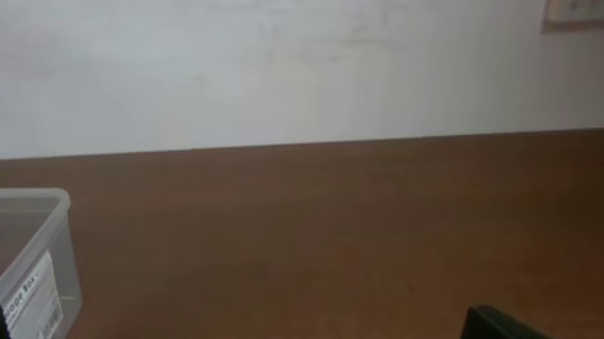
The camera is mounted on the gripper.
**Question:** Estimate the camera's range to the point at [594, 291]. (in cm)
**Answer:** about 39 centimeters

**Question:** Depth to the point at [77, 126], please. (in cm)
**Answer:** about 59 centimeters

**Question:** Estimate the distance between the camera and the point at [186, 64]. (in cm)
**Answer:** about 57 centimeters

**Question:** Can you tell me which is farther away, the point at [257, 174] or the point at [487, 118]?
**Answer:** the point at [487, 118]

**Question:** Estimate the camera's range to the point at [516, 222]. (in cm)
**Answer:** about 47 centimeters

